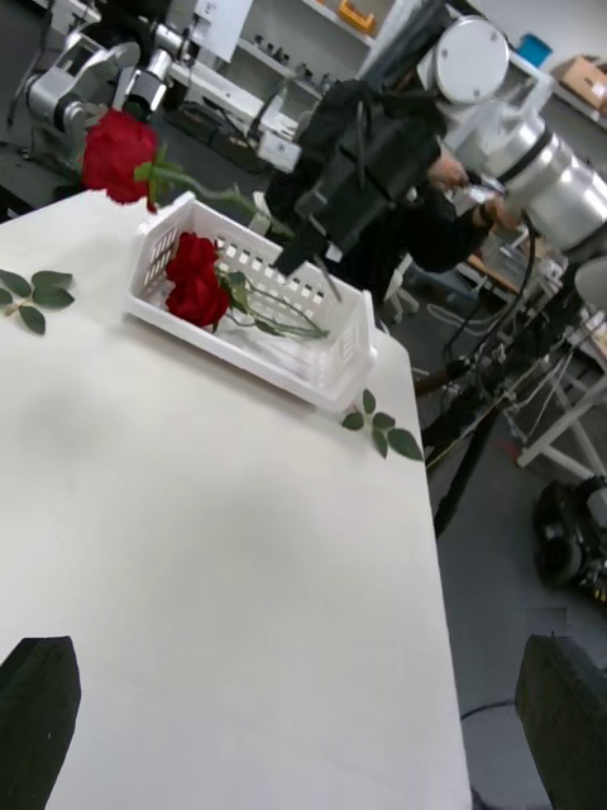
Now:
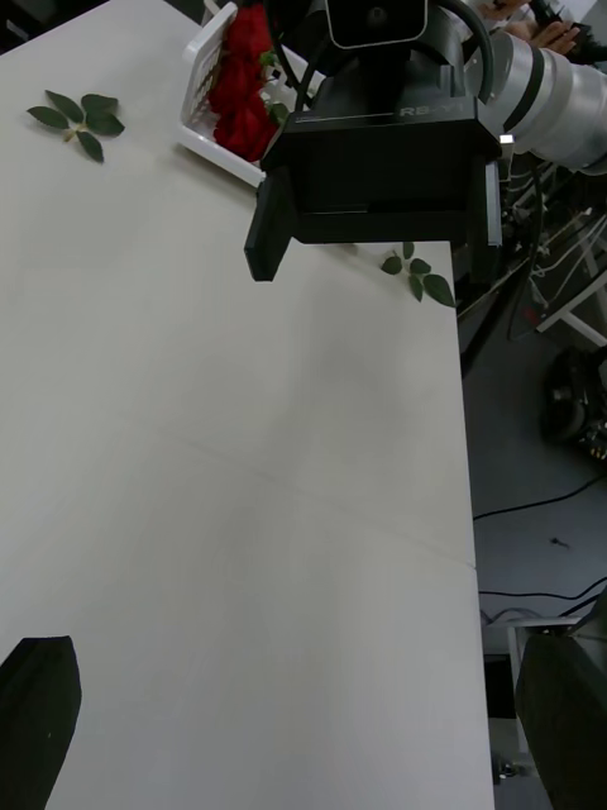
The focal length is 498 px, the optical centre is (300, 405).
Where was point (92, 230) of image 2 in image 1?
[17, 405]
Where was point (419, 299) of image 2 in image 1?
[383, 455]
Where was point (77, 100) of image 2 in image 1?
[28, 277]
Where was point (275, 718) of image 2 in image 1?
out of view
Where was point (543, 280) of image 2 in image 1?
[518, 415]
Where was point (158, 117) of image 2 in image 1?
[112, 288]
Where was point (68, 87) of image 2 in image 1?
[21, 266]
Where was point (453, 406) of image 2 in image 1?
[428, 578]
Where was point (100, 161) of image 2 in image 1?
[41, 333]
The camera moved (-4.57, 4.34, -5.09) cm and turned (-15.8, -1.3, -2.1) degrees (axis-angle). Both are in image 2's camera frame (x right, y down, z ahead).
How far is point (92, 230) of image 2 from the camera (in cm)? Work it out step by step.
Same point in image 1: (17, 405)
Lens distortion: small
With the camera's turn undone = (17, 405) rotated by (15.8, 1.3, 2.1) degrees = (23, 254)
Disparity in x = 23 - 92 = -69 px
Pixels from centre = 23 - 300 = -277 px
Depth = (focal length · move right - pixels from centre · move ahead) / disparity = (498 · (-4.57) - (-277) · (-5.09)) / (-69) = (-2275.86 - 1409.93) / (-69) = -3685.79 / (-69) = 53.4 cm
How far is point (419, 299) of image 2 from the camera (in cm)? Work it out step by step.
Same point in image 1: (383, 455)
Lens distortion: small
With the camera's turn undone = (383, 455) rotated by (15.8, 1.3, 2.1) degrees = (396, 320)
Disparity in x = 396 - 419 = -23 px
Pixels from centre = 396 - 300 = 96 px
Depth = (focal length · move right - pixels from centre · move ahead) / disparity = (498 · (-4.57) - 96 · (-5.09)) / (-23) = (-2275.86 - (-488.64)) / (-23) = -1787.22 / (-23) = 77.7 cm
